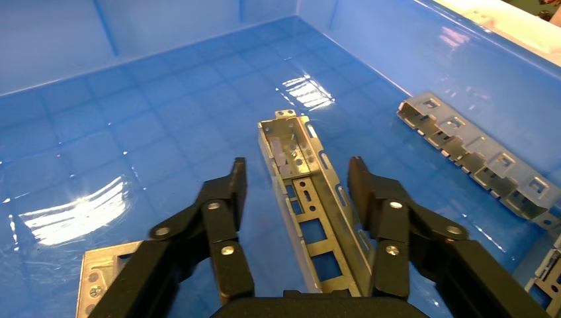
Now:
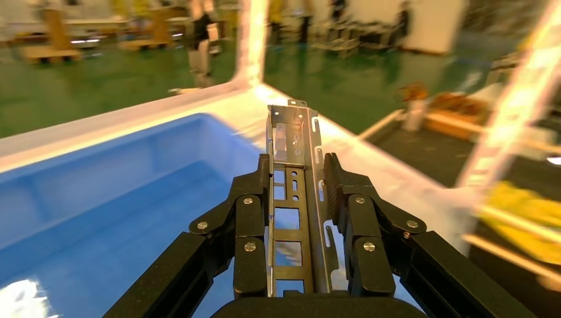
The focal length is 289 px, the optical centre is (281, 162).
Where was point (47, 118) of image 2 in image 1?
hidden
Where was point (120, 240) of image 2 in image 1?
[199, 94]
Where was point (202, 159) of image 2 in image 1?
[298, 20]
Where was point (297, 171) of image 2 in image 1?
moved
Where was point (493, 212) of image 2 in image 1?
out of view
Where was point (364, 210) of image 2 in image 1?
on the gripper
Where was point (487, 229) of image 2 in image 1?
out of view
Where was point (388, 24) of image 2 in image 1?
out of view
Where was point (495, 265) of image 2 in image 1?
out of view
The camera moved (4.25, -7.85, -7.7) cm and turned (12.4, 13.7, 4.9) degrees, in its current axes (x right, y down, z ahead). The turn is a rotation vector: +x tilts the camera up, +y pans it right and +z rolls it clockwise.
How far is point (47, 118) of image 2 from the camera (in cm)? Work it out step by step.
Same point in image 1: hidden, so can't triangulate
Depth: about 229.9 cm
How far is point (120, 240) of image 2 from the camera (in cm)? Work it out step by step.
Same point in image 1: (199, 94)
Lens distortion: small
Without the rotation = (199, 94) rotated by (-12.4, -13.7, -4.9) degrees = (117, 165)
Shift in y = 165 - 240 = -75 px
Pixels from centre = 165 - 162 = 3 px
Depth = (focal length * move down - pixels from centre * move ahead) / shift = (289 * (-7.85) - 3 * (-7.7)) / (-75) = (-2268.65 - (-23.1)) / (-75) = -2245.55 / (-75) = 29.9 cm
